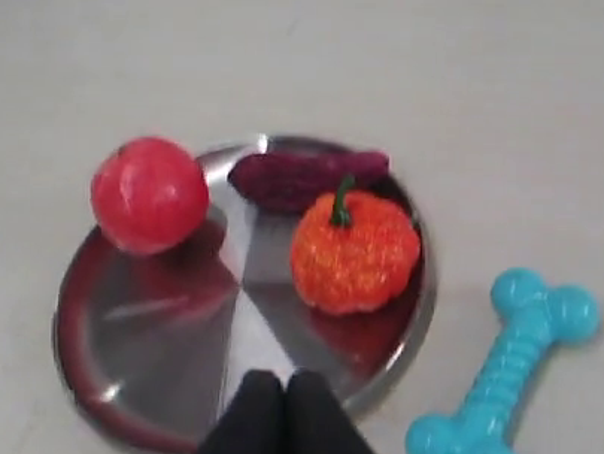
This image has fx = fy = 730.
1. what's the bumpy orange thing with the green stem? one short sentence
It looks like a small pumpkin.
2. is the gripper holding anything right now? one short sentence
The gripper doesn't appear to be holding anything.
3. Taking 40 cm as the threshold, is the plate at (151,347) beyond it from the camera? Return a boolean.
true
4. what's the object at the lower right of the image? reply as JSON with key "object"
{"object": "toy bone"}
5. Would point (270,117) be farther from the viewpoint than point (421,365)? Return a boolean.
true
